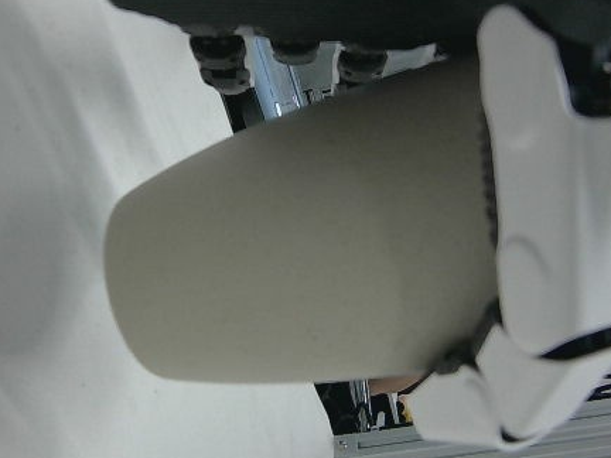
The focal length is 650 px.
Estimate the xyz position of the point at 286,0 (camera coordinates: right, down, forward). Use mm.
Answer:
(-3, -31, 88)

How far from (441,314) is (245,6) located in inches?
2.38

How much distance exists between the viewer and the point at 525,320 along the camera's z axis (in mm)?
88

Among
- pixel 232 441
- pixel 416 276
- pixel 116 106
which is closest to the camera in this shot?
pixel 416 276

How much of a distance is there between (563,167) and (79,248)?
0.19 m

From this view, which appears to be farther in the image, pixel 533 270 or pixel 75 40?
pixel 75 40

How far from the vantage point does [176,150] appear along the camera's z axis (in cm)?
35.4

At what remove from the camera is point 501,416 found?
0.334 feet

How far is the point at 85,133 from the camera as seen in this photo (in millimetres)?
252

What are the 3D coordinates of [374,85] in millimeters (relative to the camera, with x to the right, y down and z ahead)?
(13, -28, 126)

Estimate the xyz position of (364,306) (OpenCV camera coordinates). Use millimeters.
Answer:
(10, 14, 118)

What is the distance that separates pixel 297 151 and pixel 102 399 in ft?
0.48

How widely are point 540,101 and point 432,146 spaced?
3.6 cm

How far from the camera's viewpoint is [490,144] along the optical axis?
90 mm

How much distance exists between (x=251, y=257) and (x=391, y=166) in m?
0.03

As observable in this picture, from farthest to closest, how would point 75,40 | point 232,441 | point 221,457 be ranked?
point 232,441 → point 221,457 → point 75,40

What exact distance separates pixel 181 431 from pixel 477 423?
0.702 ft

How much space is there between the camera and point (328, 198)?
0.387ft

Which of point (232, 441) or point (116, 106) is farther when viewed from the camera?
point (232, 441)

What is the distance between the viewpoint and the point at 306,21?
0.304 ft

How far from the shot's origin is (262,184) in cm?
12.6

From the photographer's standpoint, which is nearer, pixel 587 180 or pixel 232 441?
pixel 587 180

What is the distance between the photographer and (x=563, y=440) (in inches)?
24.99
